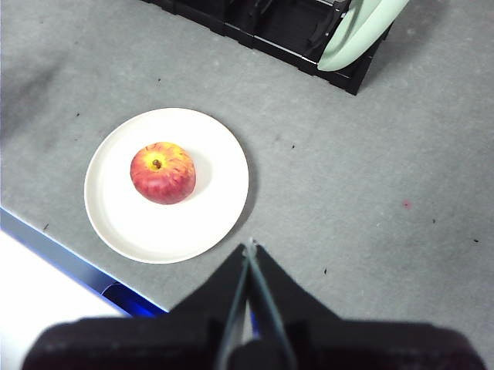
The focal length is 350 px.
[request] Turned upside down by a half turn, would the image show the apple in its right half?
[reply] yes
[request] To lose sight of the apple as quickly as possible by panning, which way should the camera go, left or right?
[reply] right
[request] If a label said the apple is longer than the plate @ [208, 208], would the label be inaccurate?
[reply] yes
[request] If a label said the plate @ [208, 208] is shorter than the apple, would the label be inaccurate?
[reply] yes
